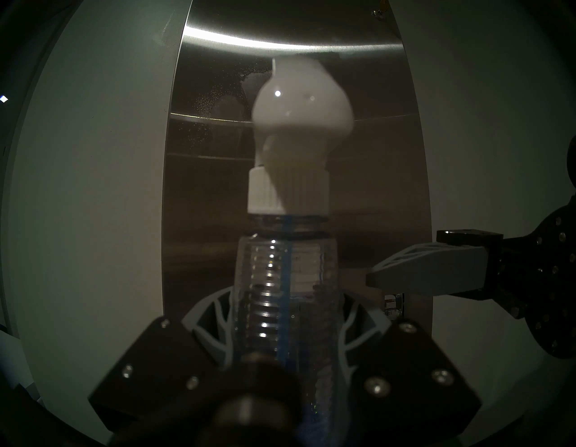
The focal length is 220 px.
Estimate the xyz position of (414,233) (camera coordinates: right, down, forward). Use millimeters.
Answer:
(150, 10, 248)

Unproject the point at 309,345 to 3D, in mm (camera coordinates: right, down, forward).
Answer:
(9, 51, 89)

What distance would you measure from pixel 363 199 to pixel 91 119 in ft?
1.044

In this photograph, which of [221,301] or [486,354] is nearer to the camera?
[221,301]

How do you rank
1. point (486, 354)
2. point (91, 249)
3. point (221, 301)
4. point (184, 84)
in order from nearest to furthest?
point (221, 301)
point (91, 249)
point (184, 84)
point (486, 354)

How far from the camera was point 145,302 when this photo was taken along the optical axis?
198 mm

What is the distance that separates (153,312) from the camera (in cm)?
19.9

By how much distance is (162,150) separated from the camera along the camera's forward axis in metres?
0.210

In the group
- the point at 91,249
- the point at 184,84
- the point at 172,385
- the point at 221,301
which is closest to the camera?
the point at 172,385

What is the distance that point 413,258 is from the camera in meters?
0.102

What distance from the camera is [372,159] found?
0.245 metres

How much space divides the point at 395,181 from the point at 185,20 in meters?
0.328

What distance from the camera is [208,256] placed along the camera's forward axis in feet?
0.689

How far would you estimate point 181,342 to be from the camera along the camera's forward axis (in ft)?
0.225

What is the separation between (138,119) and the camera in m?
0.207

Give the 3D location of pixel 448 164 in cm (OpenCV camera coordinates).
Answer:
(26.8, -9.9, 33.3)

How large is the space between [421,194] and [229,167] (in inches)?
8.86

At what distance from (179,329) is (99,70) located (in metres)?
0.320

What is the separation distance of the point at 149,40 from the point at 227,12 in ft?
0.338

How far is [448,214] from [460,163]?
0.327ft

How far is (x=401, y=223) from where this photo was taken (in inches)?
9.68

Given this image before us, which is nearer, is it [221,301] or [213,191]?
[221,301]
